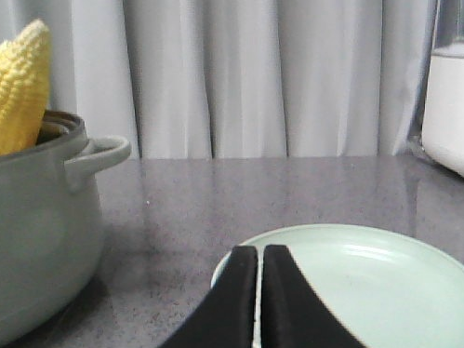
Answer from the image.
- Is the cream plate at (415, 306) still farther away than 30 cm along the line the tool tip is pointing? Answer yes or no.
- no
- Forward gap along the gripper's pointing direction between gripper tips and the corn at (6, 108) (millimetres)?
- 181 mm
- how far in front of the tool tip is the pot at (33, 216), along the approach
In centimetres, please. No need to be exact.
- 17 cm
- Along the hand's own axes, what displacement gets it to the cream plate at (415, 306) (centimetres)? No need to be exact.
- right: 11 cm, down: 15 cm, forward: 18 cm
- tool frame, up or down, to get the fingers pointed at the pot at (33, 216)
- down
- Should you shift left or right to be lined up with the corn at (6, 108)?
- left
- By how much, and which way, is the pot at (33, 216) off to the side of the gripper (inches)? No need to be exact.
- left: 6 in
